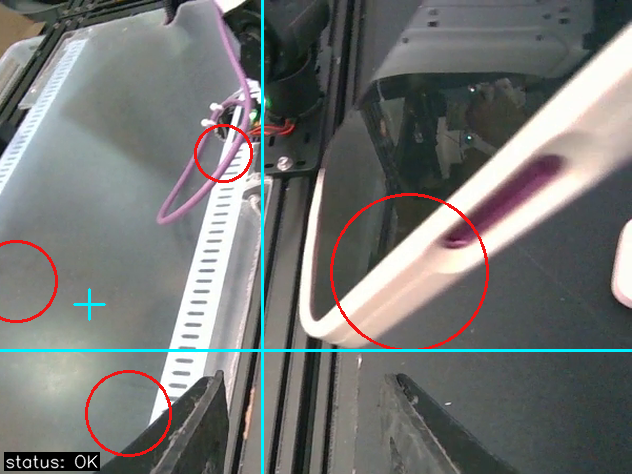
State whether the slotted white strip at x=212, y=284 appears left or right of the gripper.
Left.
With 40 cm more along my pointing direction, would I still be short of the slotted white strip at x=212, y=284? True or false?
False.
